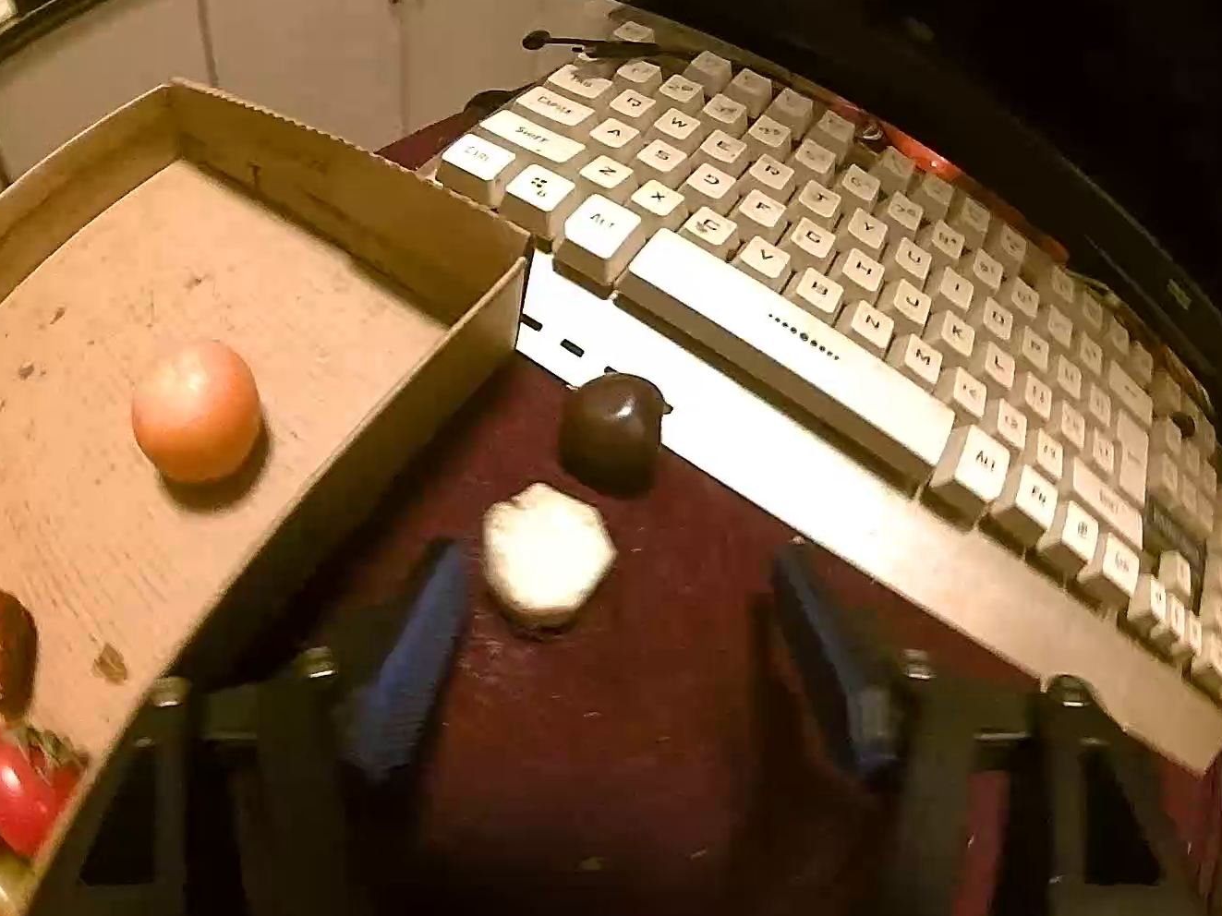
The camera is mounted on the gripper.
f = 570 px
Should someone behind the camera, looking the same way, grab the white keyboard located at x=857, y=331 with their left or right hand to avoid reaching across their body?
right
Suppose the image is rotated so its right edge becomes the top edge. Would the orange fruit located at x=196, y=411 be above or below the dark brown round fruit located at x=610, y=430?
below
Picture this frame reflected across its horizontal center line. On which side of the dark brown round fruit located at x=610, y=430, left or right, does the orange fruit located at x=196, y=411 land?
left
Say the white keyboard located at x=857, y=331 is blown leftward. Does it drift toward the edge or the middle of the image?
the middle
